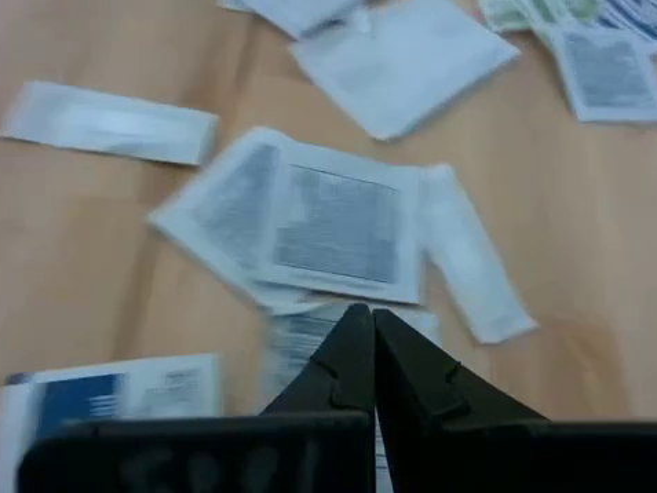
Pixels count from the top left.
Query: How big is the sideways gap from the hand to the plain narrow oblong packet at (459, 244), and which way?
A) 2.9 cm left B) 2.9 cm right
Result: B
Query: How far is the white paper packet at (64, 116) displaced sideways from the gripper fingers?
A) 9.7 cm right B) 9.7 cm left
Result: B
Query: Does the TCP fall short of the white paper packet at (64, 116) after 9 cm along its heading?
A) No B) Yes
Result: A
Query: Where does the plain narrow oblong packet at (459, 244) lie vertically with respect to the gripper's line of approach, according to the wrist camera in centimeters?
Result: 0.8 cm up
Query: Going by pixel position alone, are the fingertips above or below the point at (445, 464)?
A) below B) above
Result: B
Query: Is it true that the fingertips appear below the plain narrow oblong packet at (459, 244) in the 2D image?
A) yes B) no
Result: A
